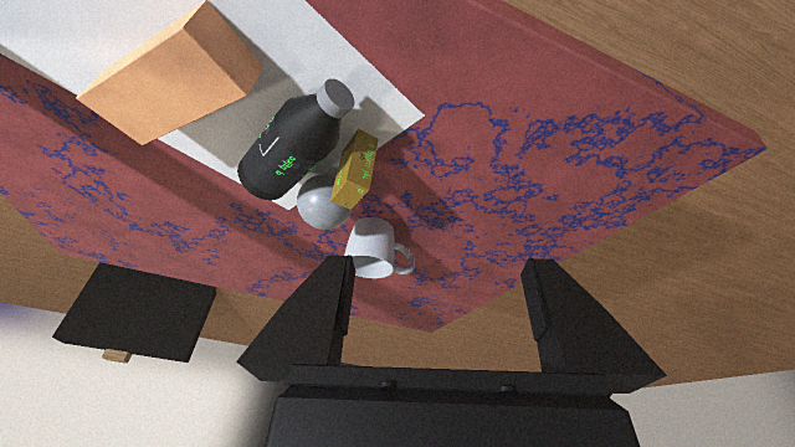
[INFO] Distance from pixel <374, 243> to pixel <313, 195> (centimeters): 12
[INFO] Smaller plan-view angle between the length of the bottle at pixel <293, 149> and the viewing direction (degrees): 38
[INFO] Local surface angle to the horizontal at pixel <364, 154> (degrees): 90
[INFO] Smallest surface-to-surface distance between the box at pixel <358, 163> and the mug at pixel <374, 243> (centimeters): 11
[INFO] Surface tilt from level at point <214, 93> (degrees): 0
